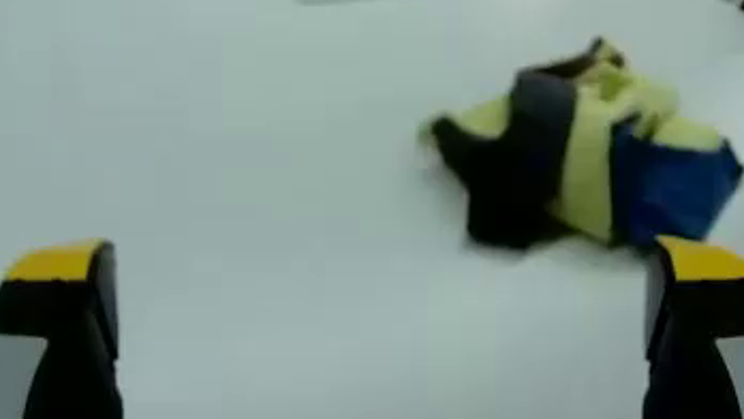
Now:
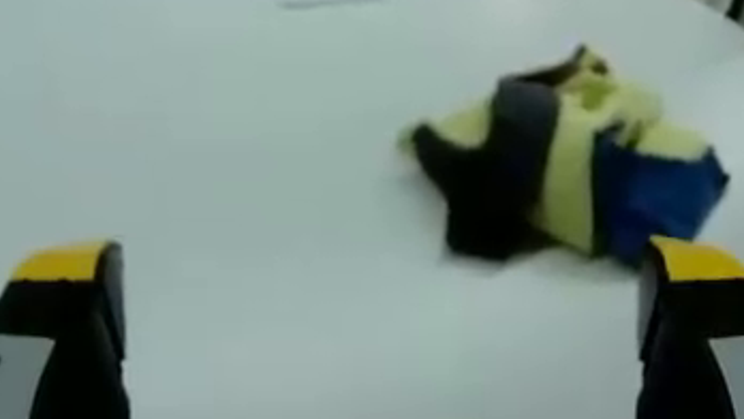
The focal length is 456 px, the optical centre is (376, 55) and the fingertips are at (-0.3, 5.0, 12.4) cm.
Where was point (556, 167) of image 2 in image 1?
[575, 158]
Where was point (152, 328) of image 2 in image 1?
[151, 326]
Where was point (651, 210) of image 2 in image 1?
[665, 202]
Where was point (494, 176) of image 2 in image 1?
[514, 166]
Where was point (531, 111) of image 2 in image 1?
[549, 103]
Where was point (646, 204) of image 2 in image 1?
[662, 195]
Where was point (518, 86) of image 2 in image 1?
[536, 78]
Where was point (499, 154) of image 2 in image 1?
[518, 146]
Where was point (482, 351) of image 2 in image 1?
[499, 339]
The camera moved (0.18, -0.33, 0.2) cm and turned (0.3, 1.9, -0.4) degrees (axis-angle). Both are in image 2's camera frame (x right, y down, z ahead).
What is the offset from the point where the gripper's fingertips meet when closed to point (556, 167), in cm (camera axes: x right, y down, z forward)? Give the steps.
Match in image 1: (575, 158)
Lens distortion: too large to triangulate
Depth ≈ 25.3 cm
Right of the camera ≈ 10.9 cm
Down from the camera ≈ 6.8 cm
From the fingertips = (right, down, depth) - fingertips = (10.9, 6.8, 25.3) - (-0.3, 5.0, 12.4) = (11.2, 1.8, 12.9) cm
Would closing now pinch that exact spot? no
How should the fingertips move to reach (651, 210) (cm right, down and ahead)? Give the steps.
Match in image 1: (665, 202)
Lens distortion: too large to triangulate
Depth ≈ 24.8 cm
Right of the camera ≈ 18.2 cm
Down from the camera ≈ 10.3 cm
From the fingertips = (right, down, depth) - fingertips = (18.2, 10.3, 24.8) - (-0.3, 5.0, 12.4) = (18.5, 5.3, 12.4) cm
Would closing now pinch that exact spot? no
